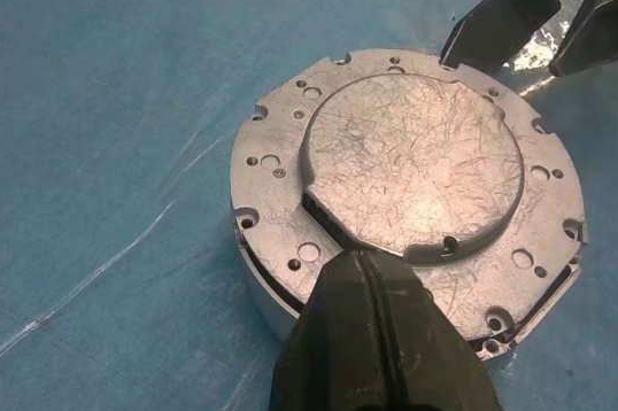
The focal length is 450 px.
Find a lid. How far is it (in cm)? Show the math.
Pixel: (415, 171)
Endpoints: (231, 180), (583, 218)
Apparent size = √((583 - 231)² + (218 - 180)²) = 354 px
Actual size ≈ 9.1 cm
Depth = focal length · actual size / apparent size = 450 · 9.1 / 354 = 11.6 cm
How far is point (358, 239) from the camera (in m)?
0.104
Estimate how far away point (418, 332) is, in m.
0.067
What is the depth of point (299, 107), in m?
0.131
